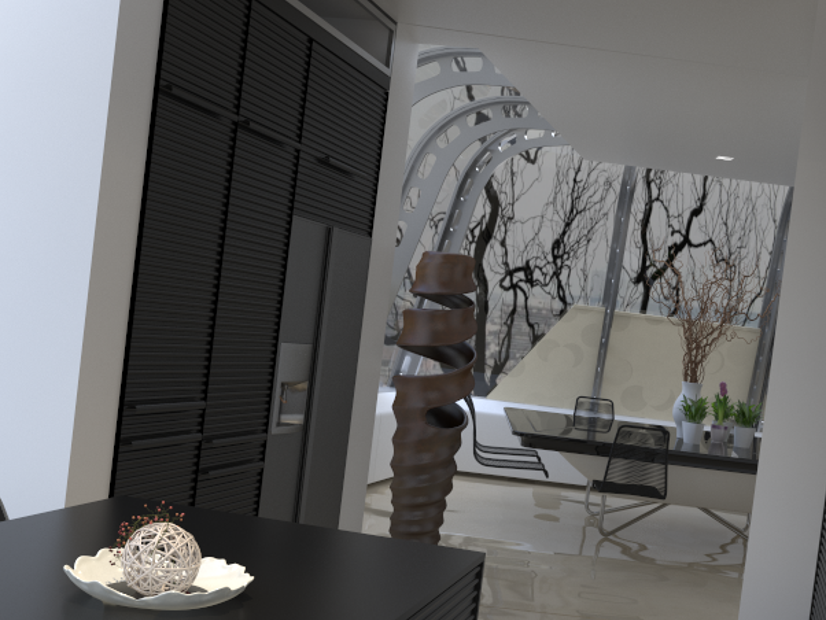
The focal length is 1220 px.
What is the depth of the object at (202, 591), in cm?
226.8
